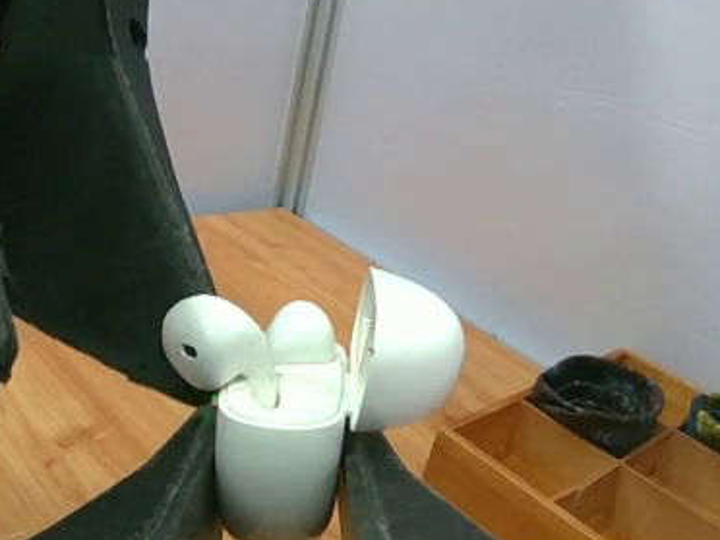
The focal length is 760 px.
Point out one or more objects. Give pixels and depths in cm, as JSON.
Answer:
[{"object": "case", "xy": [279, 448], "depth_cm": 10.9}]

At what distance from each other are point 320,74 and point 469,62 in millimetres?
219

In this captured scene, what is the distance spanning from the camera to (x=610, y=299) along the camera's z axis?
2.302 feet

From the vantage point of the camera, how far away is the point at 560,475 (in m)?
0.537

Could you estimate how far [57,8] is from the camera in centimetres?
15.1

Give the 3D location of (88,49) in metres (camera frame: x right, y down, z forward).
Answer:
(-0.053, -0.043, 0.148)

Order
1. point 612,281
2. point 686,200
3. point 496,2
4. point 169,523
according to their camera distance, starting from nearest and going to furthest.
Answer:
point 169,523, point 686,200, point 612,281, point 496,2

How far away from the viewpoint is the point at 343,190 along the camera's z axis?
36.90 inches

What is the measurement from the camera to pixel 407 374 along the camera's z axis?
11.4 centimetres

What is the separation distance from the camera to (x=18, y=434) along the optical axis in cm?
46.9

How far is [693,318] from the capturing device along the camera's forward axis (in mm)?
650

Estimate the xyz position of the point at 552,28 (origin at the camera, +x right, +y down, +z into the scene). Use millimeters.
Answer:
(174, -219, 712)

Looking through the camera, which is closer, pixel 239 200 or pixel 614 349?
pixel 614 349

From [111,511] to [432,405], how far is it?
0.175 feet

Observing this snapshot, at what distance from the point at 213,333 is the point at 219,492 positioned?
0.083 feet

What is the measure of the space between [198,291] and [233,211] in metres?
0.836

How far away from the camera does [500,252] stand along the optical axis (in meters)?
0.783

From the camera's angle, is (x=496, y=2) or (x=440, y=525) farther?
(x=496, y=2)
